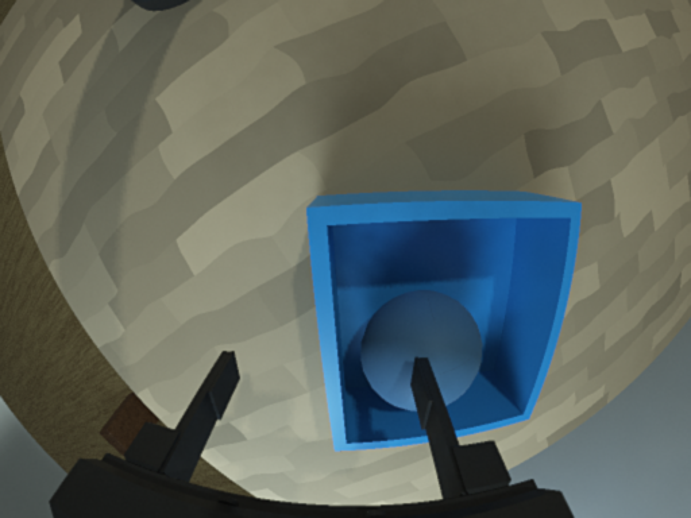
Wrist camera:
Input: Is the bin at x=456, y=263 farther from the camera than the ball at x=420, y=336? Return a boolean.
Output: true
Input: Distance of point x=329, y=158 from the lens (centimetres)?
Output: I'd say 16 centimetres.
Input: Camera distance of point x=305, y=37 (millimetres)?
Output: Maybe 140 millimetres.
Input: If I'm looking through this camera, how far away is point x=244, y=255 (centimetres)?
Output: Looks like 18 centimetres.
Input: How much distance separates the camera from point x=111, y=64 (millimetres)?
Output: Point x=111, y=64 sits about 135 millimetres away.
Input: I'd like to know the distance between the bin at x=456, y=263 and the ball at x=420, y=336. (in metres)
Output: Around 0.07 metres, point to point.
